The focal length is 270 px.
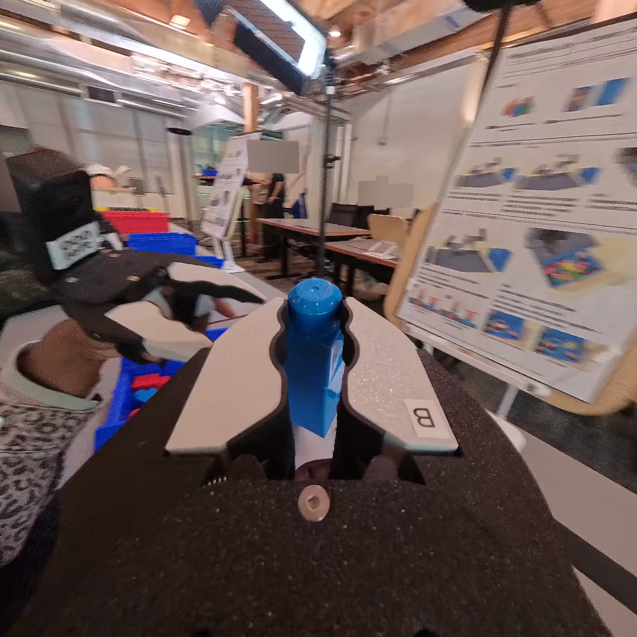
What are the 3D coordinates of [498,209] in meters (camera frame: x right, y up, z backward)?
(0.263, 0.159, -0.390)

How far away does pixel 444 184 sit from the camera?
4386mm

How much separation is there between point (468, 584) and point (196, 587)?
41 millimetres

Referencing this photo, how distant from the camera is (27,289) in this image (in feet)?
2.377

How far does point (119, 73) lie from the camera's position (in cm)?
473.4

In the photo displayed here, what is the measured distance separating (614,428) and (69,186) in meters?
2.368

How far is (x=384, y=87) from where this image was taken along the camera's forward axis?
4740 millimetres

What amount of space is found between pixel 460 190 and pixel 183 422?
0.505m

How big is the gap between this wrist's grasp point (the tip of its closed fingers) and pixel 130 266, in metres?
0.185

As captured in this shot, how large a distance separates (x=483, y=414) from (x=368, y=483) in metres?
0.040

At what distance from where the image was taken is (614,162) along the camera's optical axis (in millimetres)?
310

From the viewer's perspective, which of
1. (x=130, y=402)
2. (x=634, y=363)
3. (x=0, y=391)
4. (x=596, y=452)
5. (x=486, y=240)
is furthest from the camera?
(x=596, y=452)

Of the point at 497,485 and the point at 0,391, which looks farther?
the point at 0,391

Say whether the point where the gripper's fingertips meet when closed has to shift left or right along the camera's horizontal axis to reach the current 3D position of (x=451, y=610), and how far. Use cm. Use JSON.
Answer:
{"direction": "right", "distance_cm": 2.1}

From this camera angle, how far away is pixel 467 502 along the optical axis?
2.12 inches

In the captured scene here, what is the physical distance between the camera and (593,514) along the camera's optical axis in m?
0.366

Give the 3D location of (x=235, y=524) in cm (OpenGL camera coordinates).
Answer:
(-1.5, -3.6, -4.7)

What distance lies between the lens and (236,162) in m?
1.147

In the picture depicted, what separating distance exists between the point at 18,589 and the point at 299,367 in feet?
1.173

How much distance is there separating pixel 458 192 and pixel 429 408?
47.0 centimetres

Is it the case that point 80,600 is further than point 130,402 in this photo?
No

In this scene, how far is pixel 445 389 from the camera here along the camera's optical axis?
79 mm

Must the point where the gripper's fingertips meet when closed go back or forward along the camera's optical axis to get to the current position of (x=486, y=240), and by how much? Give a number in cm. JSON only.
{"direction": "forward", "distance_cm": 25.5}

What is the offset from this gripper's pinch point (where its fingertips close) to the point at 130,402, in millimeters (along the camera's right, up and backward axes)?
(-313, -150, -303)

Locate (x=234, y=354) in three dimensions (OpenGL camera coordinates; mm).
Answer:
(-28, -12, -90)

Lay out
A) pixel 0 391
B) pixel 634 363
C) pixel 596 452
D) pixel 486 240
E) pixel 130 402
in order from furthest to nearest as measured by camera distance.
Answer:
pixel 596 452
pixel 130 402
pixel 486 240
pixel 634 363
pixel 0 391

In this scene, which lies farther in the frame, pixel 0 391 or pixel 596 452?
pixel 596 452
